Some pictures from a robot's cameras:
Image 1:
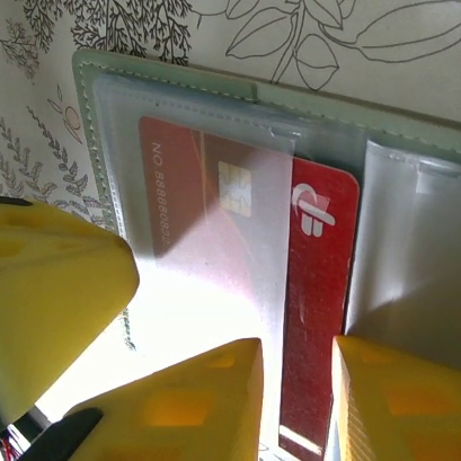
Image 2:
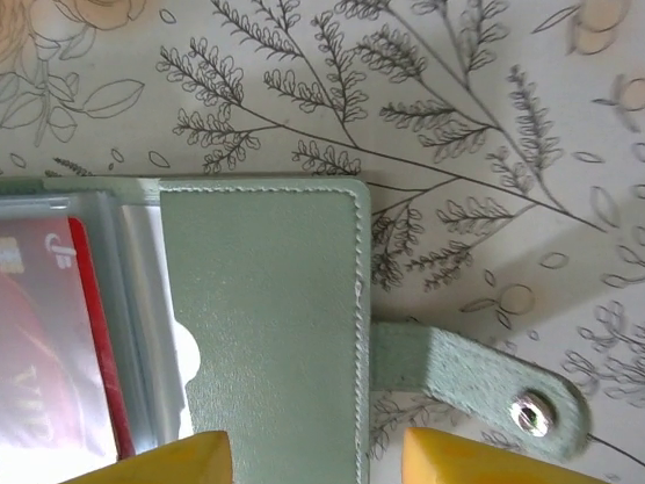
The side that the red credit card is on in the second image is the left.
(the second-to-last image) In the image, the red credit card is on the right.
